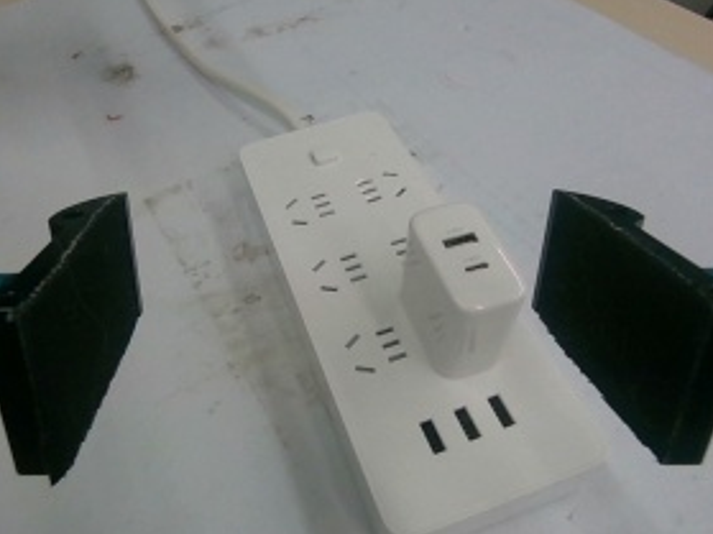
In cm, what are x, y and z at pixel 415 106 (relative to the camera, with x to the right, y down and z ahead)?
(3.7, -10.5, 36.7)

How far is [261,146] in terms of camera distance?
0.981ft

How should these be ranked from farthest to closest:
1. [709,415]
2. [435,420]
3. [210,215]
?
[210,215] > [435,420] > [709,415]

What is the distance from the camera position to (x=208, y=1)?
1.497 feet

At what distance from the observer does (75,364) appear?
0.269 feet

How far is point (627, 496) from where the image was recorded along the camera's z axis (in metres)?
0.224

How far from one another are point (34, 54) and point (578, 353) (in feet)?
1.528

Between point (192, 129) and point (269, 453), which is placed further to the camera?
point (192, 129)

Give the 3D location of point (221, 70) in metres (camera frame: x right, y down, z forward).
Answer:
(-0.100, -0.145, 0.396)

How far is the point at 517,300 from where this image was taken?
0.605ft

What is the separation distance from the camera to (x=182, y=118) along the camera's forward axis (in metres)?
0.362

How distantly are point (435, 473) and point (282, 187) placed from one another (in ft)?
0.505

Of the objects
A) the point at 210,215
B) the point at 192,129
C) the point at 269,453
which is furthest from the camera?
the point at 192,129

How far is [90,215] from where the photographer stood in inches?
3.68

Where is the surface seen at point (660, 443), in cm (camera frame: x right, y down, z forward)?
(4.5, 2.6, 8.9)

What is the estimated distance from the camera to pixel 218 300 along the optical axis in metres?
0.272

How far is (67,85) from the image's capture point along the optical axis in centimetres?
38.7

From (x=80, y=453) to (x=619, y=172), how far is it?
1.023 ft

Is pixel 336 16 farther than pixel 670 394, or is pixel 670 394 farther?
pixel 336 16

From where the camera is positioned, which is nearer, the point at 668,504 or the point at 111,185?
the point at 668,504

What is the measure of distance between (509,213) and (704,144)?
5.01 inches

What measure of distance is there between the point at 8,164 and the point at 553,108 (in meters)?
0.351

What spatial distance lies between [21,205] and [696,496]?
0.363 m
